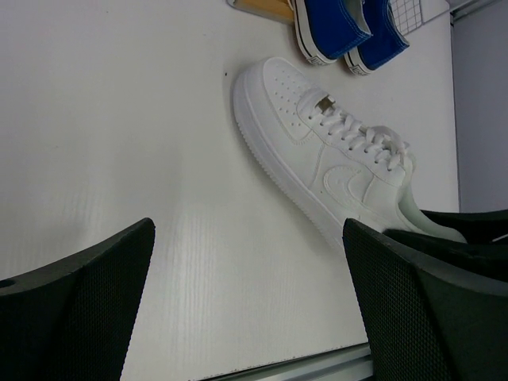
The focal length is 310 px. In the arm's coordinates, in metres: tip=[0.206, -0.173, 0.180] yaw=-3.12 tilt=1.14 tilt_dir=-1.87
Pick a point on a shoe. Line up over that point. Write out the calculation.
Shoe: at (343, 170)
Spot straight below the gripper: (146, 236)
Error right in the picture ~ 0.166 m
Error up in the picture ~ 0.066 m
Picture right, in the arm's axes = (cos(yaw), sin(yaw)) = (cos(-3.12), sin(-3.12)) = (-1.000, -0.022)
Picture up, in the arm's axes = (-sin(yaw), cos(yaw)) = (0.022, -1.000)
Move = error right * picture right + error up * picture up = 0.166 * (-1.000, -0.022) + 0.066 * (0.022, -1.000) = (-0.165, -0.070) m
New position = tip + move = (0.206, -0.173) + (-0.165, -0.070) = (0.041, -0.243) m
Distance to move = sqrt((-0.165)**2 + (-0.070)**2) = 0.179 m
Already lined up (within 0.02 m)? 0.179 >= 0.02, so no
